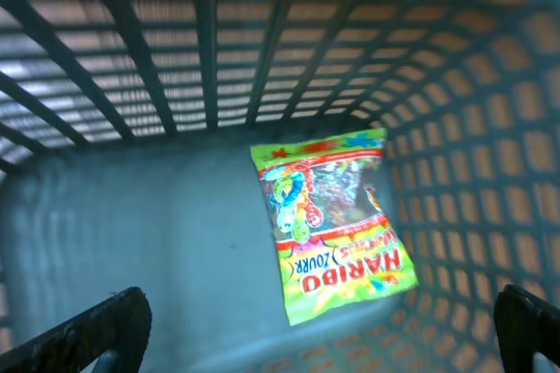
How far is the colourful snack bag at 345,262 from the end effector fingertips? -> About 249mm from the colourful snack bag at 345,262.
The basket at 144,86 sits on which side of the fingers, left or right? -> Left.
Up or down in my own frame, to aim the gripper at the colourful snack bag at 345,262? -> It's down in the gripper's frame.
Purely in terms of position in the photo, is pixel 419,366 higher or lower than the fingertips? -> In the photo, pixel 419,366 appears lower than the fingertips.
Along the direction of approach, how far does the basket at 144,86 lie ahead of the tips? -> Looks like 150mm.
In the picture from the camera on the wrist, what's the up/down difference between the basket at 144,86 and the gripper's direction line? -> Shift 36mm up to line up.
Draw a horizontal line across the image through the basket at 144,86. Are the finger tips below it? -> Yes.
